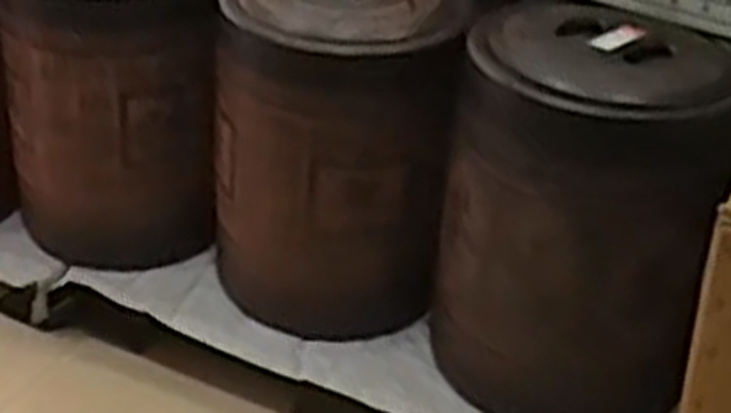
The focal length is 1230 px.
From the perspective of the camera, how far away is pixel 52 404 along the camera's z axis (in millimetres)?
2092

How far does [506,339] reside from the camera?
182.0 cm

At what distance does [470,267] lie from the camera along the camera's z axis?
5.967ft

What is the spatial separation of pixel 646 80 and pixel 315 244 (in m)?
0.512

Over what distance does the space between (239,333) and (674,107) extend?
0.795 meters

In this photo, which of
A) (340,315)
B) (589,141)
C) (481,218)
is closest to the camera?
(589,141)

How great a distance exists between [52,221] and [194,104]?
1.580 ft

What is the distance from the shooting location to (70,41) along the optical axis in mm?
1863

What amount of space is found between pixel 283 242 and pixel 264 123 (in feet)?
0.604

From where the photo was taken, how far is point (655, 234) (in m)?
1.595

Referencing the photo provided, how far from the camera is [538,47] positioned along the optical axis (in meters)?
1.694

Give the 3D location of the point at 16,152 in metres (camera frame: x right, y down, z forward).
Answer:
(-0.583, -0.091, 2.017)

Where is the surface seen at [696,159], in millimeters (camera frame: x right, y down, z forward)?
(411, -59, 1562)

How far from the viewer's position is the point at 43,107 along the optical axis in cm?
192.0

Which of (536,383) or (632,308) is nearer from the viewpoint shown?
(632,308)

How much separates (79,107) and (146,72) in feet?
0.434

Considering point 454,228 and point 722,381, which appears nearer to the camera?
point 722,381

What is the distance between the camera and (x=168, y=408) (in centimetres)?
206.5

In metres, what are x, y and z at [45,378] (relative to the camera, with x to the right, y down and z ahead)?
(-0.562, 0.302, 2.118)

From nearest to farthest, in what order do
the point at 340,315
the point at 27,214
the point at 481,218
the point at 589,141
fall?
the point at 589,141, the point at 481,218, the point at 340,315, the point at 27,214

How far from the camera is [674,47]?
168.0 centimetres

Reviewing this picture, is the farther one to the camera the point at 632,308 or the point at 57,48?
the point at 57,48

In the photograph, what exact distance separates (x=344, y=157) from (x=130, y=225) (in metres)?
0.653
